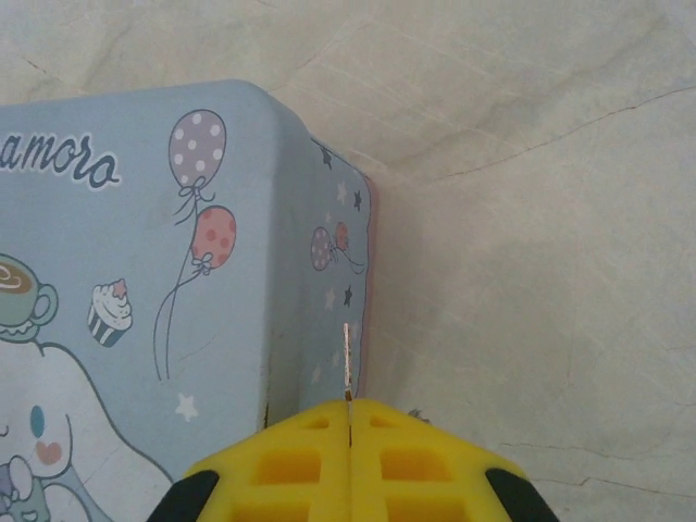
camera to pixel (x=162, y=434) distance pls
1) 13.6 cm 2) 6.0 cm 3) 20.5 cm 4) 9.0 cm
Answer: 4
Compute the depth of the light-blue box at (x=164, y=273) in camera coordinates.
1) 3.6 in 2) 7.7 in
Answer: 1
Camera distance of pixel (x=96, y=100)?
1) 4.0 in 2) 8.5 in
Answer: 1
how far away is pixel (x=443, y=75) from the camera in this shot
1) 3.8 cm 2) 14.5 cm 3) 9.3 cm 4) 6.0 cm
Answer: 2
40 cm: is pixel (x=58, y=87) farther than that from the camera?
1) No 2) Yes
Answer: 1
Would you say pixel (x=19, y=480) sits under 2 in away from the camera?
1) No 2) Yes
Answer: 1
